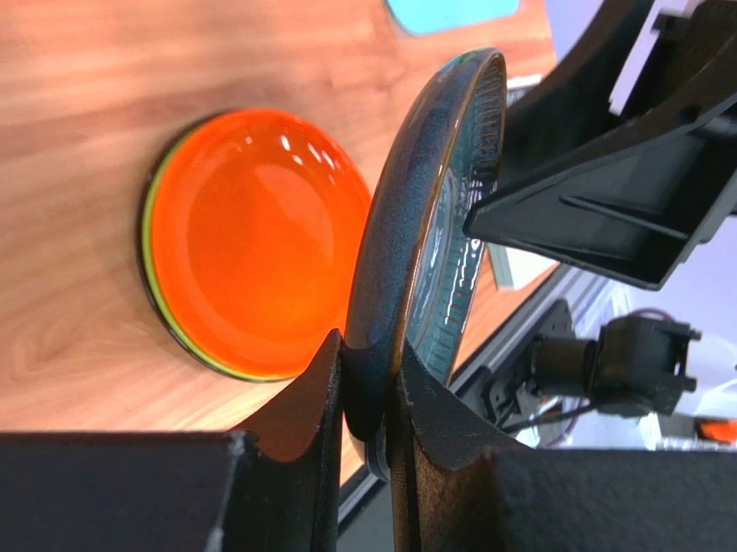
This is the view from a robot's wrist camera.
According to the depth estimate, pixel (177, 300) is 24.2 cm from the camera.
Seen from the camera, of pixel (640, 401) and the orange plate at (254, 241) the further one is pixel (640, 401).
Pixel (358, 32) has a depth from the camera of 37.8 cm.
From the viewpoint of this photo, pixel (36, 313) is 22.3 cm away.
